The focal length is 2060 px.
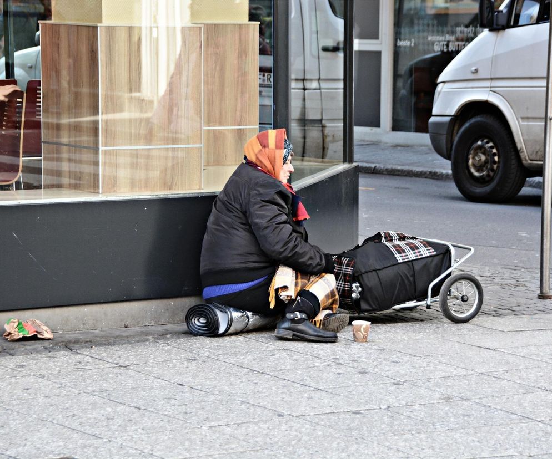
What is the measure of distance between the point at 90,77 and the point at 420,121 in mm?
23363

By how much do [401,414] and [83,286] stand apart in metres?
3.17

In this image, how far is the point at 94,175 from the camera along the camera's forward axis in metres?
11.8

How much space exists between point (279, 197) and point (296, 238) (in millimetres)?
239

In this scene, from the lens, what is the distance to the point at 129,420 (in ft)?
27.3

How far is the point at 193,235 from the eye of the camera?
11.8 m

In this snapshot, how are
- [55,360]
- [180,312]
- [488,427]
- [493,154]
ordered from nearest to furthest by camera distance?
[488,427]
[55,360]
[180,312]
[493,154]

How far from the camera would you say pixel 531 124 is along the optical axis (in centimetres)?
2195

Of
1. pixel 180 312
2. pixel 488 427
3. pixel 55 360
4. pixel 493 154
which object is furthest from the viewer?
pixel 493 154

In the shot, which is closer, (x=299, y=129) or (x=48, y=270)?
(x=48, y=270)

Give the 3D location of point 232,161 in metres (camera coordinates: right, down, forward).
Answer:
(-0.27, -0.43, 12.94)

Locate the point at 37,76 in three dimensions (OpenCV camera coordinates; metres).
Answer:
(-1.52, -0.98, 13.16)

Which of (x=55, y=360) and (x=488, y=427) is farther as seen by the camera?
(x=55, y=360)

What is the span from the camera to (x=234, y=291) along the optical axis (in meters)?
11.1

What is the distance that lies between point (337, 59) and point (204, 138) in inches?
125

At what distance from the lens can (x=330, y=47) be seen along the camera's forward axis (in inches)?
599

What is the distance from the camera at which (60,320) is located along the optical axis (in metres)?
11.2

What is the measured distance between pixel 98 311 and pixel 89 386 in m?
2.20

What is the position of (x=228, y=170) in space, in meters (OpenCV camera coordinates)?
(-0.29, -0.36, 12.66)

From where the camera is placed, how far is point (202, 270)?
11.3 meters

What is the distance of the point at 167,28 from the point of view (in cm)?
1199

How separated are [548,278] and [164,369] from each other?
4.51 metres
